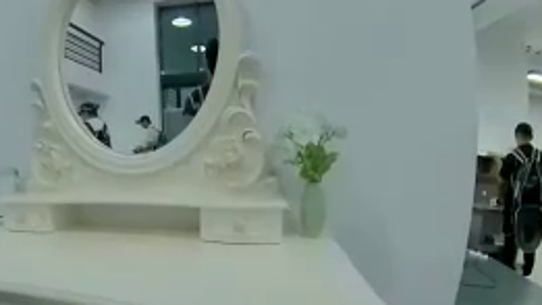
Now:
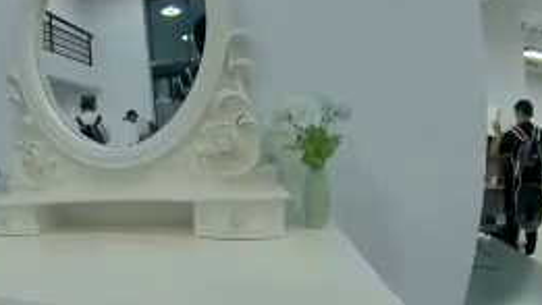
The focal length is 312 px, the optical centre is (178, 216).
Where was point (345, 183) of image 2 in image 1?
[340, 198]
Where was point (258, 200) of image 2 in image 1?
[259, 208]
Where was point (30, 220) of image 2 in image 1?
[46, 218]
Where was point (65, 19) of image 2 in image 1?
[80, 27]
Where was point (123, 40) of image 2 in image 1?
[134, 48]
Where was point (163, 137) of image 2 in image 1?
[174, 148]
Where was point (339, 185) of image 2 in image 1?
[334, 199]
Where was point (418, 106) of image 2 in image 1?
[412, 128]
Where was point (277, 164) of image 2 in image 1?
[278, 177]
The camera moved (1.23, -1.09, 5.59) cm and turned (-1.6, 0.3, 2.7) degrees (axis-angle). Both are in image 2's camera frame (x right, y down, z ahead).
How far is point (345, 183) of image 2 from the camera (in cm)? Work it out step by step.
In image 1: (340, 198)
Lens distortion: too large to triangulate
Estimated depth ≈ 65.4 cm
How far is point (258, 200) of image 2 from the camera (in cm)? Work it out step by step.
In image 1: (259, 208)
Lens distortion: small
With the camera's turn undone = (259, 208) rotated by (1.6, -0.3, -2.7) degrees = (257, 196)
Shift in y = 196 − 200 = -4 px, too small to triangulate
Estimated depth ≈ 55.8 cm
